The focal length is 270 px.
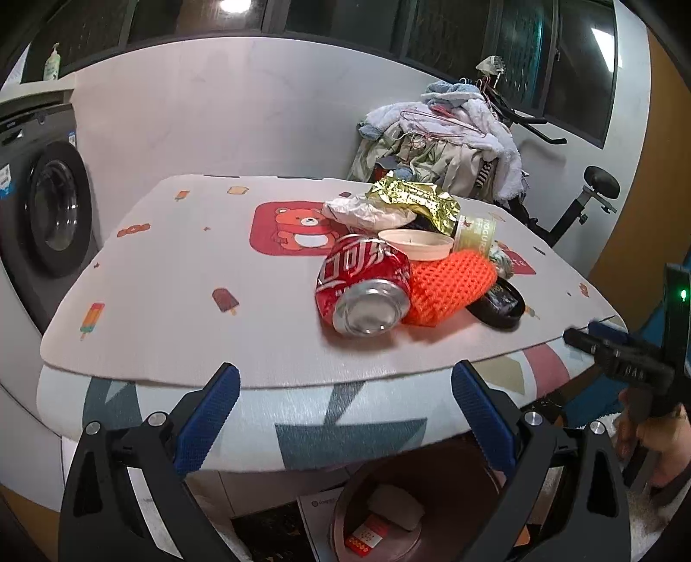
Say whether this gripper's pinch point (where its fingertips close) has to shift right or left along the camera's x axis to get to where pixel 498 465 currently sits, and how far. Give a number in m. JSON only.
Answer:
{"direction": "right", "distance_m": 0.050}

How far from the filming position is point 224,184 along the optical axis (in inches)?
19.72

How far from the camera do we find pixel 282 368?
0.207 m

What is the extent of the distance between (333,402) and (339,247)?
0.155 metres

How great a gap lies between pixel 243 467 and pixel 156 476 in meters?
0.138

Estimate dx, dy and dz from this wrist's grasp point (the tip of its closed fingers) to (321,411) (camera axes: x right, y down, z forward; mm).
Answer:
(-17, 60, 56)

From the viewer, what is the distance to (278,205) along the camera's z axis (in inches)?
17.55

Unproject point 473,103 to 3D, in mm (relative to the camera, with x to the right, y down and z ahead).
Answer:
(571, -809, 859)

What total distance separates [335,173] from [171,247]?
1.151 m

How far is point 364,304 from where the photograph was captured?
0.700 feet

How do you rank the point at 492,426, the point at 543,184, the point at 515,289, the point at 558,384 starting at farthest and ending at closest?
the point at 543,184 → the point at 515,289 → the point at 558,384 → the point at 492,426

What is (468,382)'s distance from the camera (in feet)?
0.313

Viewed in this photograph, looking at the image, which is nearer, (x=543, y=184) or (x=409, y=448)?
(x=409, y=448)

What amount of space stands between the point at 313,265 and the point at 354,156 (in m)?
1.171

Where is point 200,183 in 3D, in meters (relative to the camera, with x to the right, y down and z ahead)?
(-0.313, -0.225, 0.488)

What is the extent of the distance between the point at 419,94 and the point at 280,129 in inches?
31.71

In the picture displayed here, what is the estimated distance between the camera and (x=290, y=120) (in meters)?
1.022

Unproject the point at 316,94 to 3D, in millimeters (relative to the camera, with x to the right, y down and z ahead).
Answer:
(-125, -879, 983)

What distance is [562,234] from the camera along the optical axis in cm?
94.5

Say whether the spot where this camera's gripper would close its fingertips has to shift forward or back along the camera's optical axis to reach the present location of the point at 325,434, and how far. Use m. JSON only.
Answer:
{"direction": "forward", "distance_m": 0.045}

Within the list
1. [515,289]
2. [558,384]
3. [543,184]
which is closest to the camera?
[558,384]

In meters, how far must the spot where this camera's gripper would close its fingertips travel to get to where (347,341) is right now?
0.111

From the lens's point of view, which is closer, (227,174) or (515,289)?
(515,289)

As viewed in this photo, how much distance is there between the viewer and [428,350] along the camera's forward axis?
9.62 inches

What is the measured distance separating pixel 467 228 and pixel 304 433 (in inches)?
12.64

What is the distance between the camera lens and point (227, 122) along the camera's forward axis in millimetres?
899
